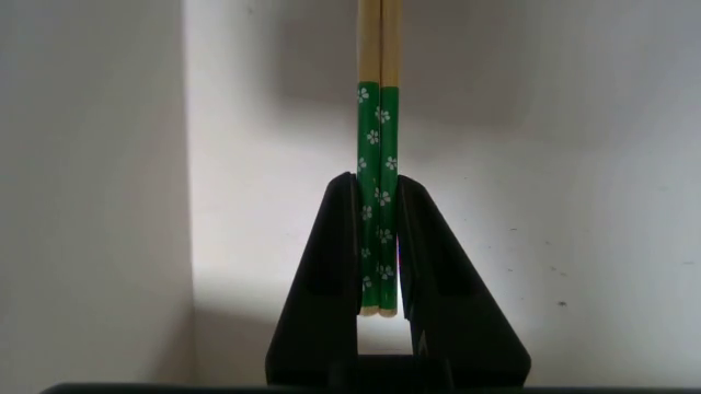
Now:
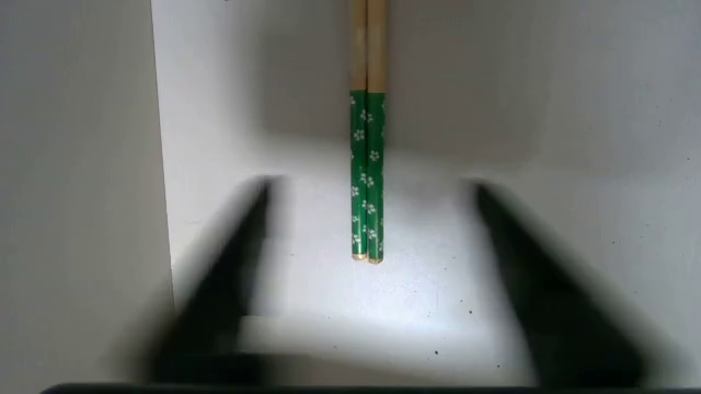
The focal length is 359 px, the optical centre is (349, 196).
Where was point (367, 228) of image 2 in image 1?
moved
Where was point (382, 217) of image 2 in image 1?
moved
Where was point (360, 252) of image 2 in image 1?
moved
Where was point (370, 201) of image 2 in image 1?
moved
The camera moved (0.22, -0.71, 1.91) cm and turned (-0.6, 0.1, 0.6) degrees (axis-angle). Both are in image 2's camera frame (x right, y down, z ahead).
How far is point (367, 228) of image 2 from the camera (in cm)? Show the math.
Match in image 1: it moved, so can't triangulate
Depth ≈ 15.3 cm
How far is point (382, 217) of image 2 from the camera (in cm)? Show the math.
Match in image 1: it moved, so can't triangulate
Depth ≈ 15.4 cm
